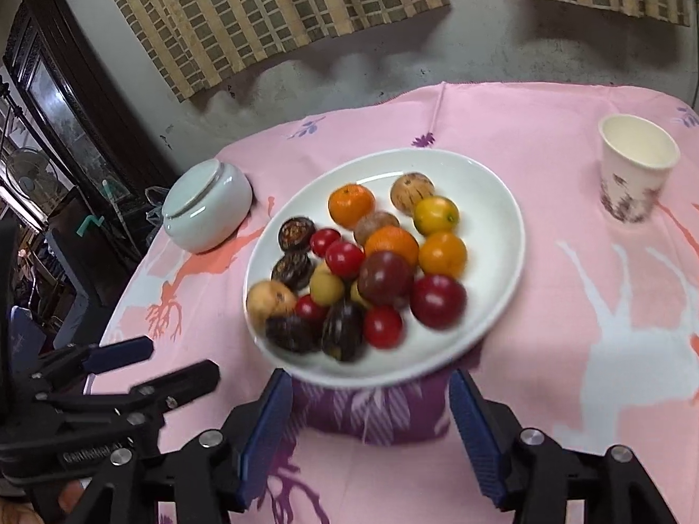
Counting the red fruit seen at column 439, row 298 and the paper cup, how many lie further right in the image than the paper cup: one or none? none
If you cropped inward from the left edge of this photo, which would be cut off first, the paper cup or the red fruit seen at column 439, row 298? the red fruit
